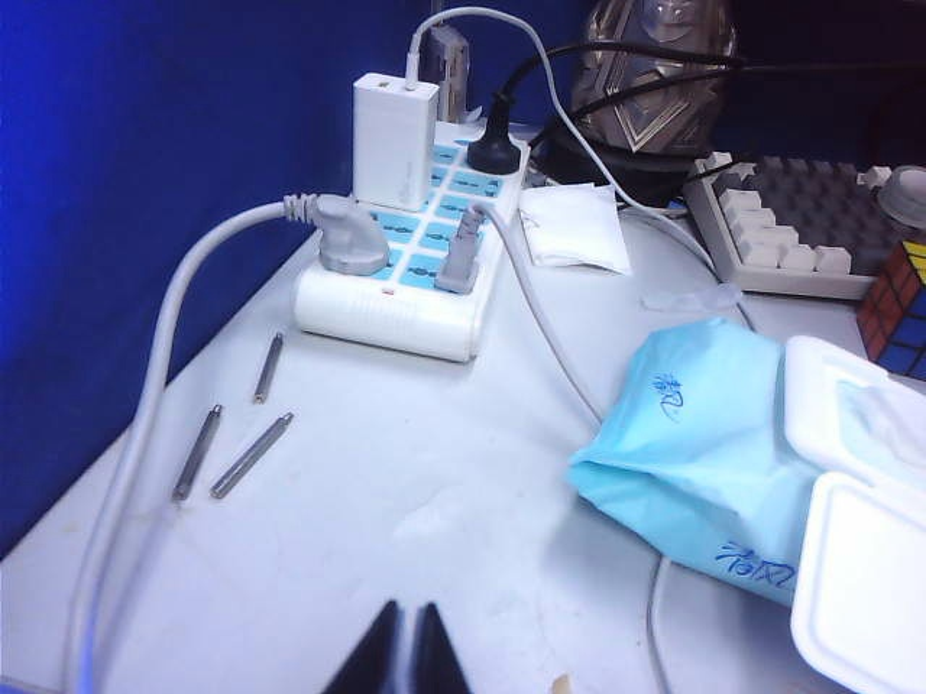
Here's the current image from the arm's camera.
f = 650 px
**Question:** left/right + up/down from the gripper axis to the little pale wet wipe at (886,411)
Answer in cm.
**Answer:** Right 16.9 cm, down 6.8 cm

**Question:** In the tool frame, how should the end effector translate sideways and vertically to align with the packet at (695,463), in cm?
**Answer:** Right 8.6 cm, down 6.9 cm

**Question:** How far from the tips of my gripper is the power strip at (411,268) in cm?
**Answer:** Roughly 26.9 cm

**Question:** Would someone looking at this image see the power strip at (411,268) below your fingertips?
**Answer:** No

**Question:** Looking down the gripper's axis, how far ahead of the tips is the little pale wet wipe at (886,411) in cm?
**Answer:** Roughly 15.3 cm

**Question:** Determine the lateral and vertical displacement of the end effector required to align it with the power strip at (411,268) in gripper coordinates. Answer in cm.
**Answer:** Left 2.7 cm, down 5.3 cm

